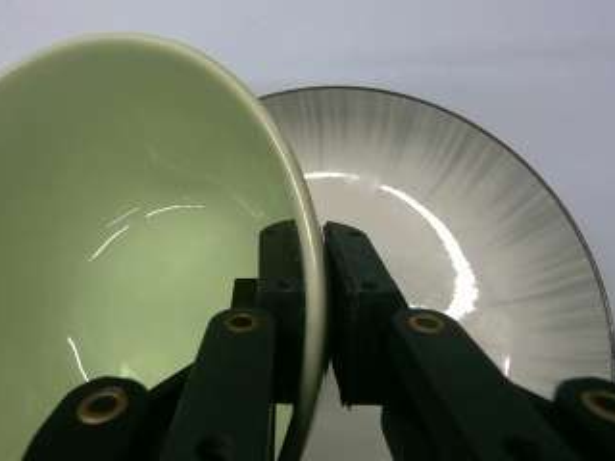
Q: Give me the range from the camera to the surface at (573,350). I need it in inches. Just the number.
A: 5.1
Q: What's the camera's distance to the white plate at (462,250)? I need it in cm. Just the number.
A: 16.1
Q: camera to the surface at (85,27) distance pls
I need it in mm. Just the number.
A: 256
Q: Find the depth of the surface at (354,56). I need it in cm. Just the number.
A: 20.2
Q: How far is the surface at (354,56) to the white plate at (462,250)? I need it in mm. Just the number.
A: 106
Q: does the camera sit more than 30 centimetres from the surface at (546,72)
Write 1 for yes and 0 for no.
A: 0
